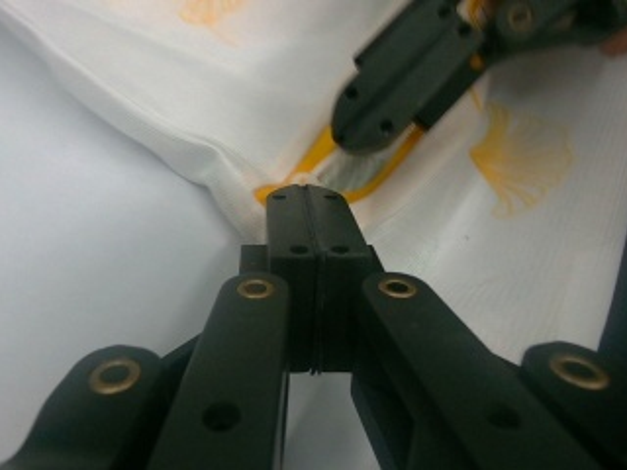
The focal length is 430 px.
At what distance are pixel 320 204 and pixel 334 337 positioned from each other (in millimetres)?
27

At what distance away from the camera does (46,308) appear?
0.096m

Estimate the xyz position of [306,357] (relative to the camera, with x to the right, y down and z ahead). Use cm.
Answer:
(-0.1, 2.0, 7.0)

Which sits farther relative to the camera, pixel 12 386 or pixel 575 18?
pixel 575 18

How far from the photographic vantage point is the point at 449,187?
13.8 centimetres

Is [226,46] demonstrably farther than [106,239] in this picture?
Yes

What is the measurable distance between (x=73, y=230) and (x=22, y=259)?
14mm

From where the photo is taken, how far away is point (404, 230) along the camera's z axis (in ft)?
0.417

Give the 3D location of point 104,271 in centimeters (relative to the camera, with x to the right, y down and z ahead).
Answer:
(-5.3, 0.9, 10.4)

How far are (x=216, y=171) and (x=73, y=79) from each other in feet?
0.203

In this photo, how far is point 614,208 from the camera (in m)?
0.146

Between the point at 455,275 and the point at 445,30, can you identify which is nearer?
the point at 445,30

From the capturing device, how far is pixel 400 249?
0.407 ft

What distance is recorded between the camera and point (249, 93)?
142 mm

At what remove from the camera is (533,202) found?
140 mm

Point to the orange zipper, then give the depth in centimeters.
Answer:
(314, 155), 12.3 centimeters

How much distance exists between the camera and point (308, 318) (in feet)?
0.221

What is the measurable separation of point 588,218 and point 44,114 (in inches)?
6.80
